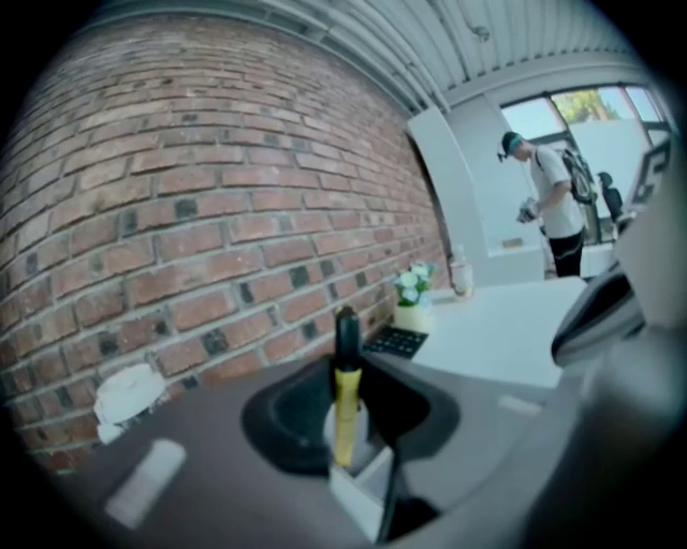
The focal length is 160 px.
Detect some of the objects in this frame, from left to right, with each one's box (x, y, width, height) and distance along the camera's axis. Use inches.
- black keyboard: [364, 327, 63, 32]; 12.8 in
- potted flower plant: [394, 262, 42, 71]; 14.5 in
- clear plastic bottle: [450, 246, 23, 51]; 17.6 in

